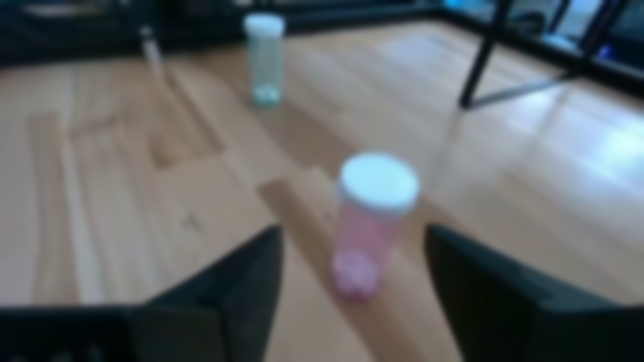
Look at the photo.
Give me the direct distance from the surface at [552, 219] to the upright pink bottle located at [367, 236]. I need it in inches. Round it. 6 inches
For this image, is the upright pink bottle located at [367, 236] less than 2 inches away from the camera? no
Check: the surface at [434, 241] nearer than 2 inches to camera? no
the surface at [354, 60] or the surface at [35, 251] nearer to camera the surface at [35, 251]
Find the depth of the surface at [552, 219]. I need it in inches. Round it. 8 inches
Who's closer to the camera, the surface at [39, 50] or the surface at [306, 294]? the surface at [306, 294]
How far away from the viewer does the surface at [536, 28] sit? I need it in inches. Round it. 17 inches
